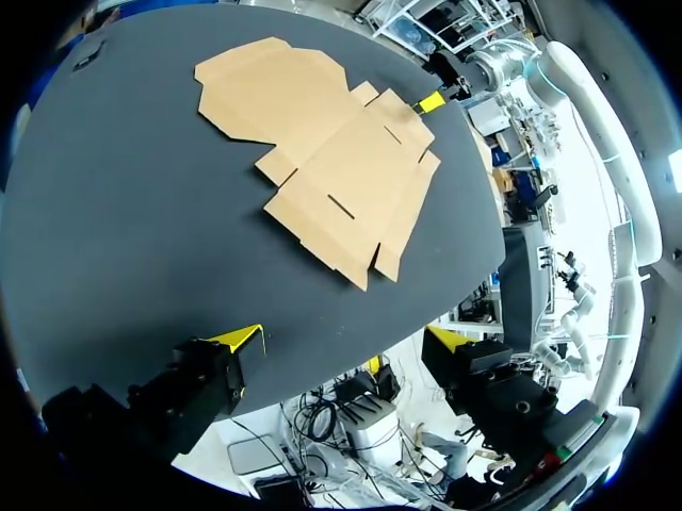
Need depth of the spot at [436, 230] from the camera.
37.3 centimeters

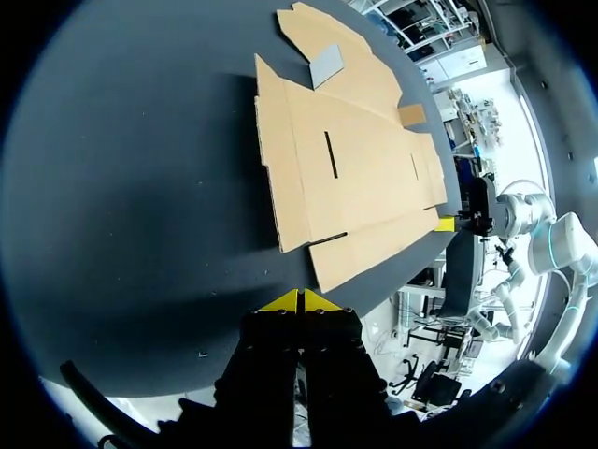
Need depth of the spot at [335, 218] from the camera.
15.6 centimeters

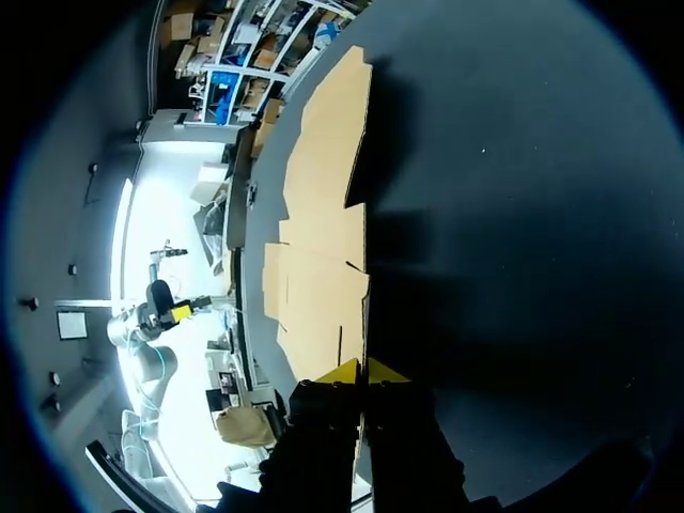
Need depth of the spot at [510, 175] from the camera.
8.7 centimeters

